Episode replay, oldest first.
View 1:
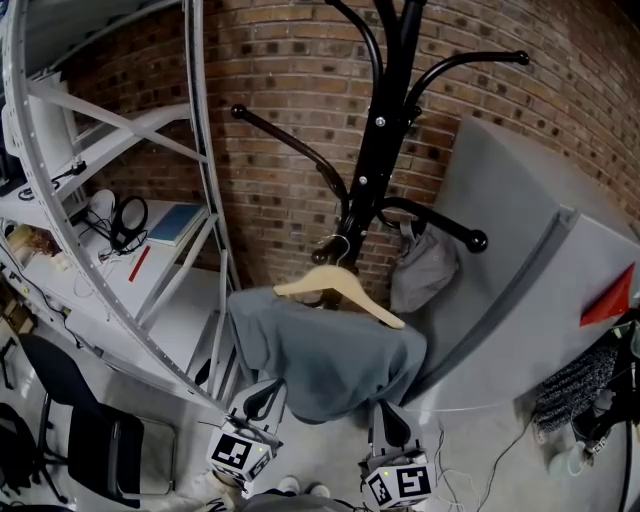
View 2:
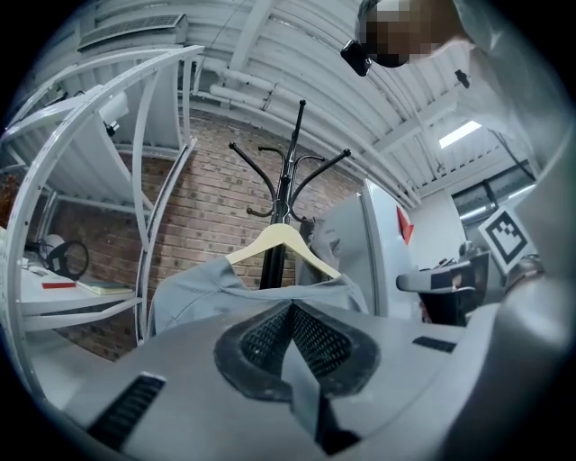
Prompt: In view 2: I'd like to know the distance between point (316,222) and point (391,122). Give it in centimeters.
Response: around 196.8 cm

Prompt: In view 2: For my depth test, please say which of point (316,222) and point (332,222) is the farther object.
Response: point (332,222)

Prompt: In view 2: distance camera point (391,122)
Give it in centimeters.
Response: around 118.0 cm

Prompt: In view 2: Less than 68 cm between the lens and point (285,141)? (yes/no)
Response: no

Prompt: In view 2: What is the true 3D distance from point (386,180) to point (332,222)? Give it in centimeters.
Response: around 187.3 cm

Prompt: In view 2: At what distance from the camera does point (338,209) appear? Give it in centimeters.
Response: around 60.2 cm

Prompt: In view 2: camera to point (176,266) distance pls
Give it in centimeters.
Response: around 58.4 cm

